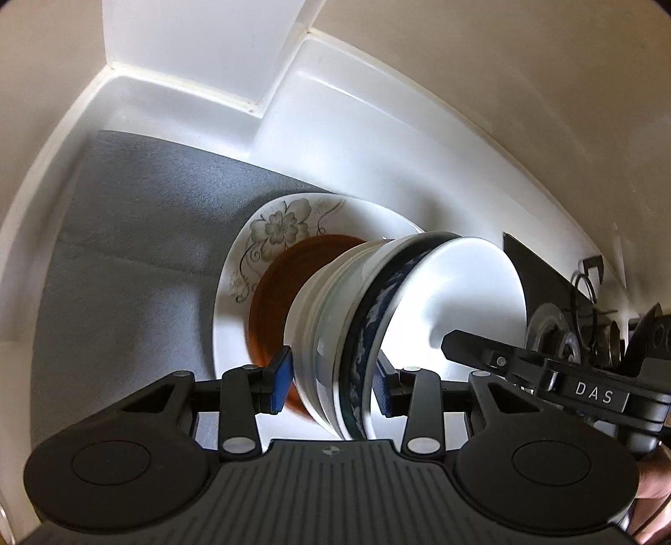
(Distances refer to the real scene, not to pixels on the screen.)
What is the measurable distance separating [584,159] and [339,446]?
1.640 ft

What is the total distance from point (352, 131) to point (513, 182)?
0.891 ft

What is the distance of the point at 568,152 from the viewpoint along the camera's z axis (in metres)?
0.326

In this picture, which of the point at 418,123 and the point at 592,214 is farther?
the point at 592,214

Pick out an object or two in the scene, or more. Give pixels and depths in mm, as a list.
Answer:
- white floral plate [268, 234]: 227 mm
- white counter [335, 105]: 320 mm
- grey mat [125, 251]: 198 mm
- blue-patterned top bowl [369, 330]: 104 mm
- brown plate [276, 293]: 229 mm

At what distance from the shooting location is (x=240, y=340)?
0.208 meters

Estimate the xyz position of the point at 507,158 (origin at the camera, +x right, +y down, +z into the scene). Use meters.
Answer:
(0.251, -0.176, 0.377)

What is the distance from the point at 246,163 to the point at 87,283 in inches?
6.49

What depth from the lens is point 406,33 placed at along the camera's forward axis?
0.248 meters

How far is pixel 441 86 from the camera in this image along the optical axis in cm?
30.8

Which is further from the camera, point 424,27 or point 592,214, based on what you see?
point 592,214

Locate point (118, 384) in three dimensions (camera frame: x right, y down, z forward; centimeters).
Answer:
(-15.6, 7.6, 18.2)

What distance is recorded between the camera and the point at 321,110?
1.019 feet

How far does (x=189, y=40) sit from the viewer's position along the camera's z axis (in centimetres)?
15.5

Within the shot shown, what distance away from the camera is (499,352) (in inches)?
6.70

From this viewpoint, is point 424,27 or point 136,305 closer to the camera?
point 136,305

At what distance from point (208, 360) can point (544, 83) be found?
1.447ft

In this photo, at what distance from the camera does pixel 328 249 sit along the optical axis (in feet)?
0.829
